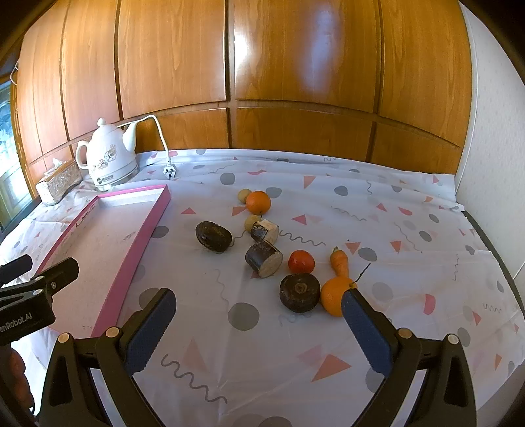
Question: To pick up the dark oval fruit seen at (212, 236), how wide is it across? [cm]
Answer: about 4.7 cm

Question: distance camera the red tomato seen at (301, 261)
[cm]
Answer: about 21.9 cm

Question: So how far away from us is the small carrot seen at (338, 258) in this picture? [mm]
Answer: about 228 mm

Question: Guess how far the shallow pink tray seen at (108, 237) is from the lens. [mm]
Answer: about 265 mm

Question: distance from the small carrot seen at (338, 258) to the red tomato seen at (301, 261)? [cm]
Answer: about 4.9 cm

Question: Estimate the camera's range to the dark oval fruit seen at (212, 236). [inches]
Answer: about 9.4 in

